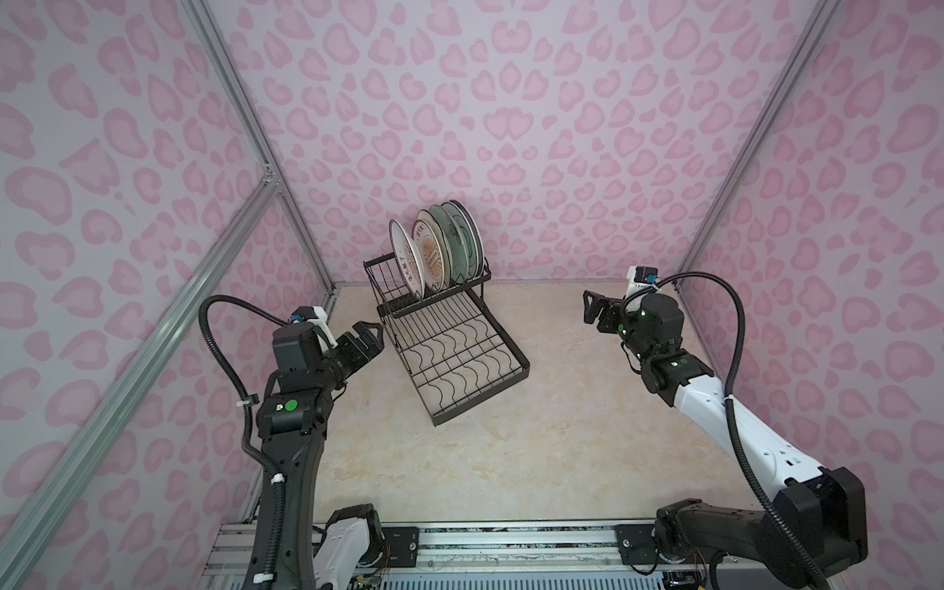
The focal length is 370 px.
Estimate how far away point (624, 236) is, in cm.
114.0
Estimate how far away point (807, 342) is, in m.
0.798
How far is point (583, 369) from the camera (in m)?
1.021
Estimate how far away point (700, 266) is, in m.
1.168
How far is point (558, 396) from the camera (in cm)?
97.1
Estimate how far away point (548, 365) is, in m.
1.035
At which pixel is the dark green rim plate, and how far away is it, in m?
(481, 255), 0.856 m
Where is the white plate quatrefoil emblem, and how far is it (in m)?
(473, 269), 0.884 m
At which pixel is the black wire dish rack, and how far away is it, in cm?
(466, 355), 103.5 cm
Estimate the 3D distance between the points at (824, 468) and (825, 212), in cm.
58.0
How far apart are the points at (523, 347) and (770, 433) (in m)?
0.654
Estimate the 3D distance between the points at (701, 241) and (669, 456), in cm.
64.8
